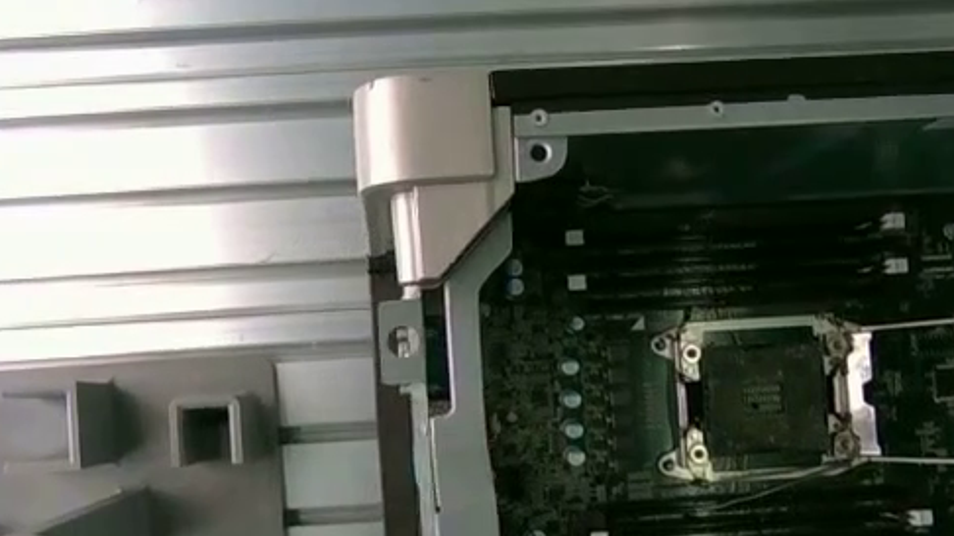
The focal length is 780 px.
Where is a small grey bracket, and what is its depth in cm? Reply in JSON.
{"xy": [399, 319], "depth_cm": 22.5}
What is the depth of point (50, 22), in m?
0.382
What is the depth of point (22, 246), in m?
0.378
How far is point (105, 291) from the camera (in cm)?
37.8
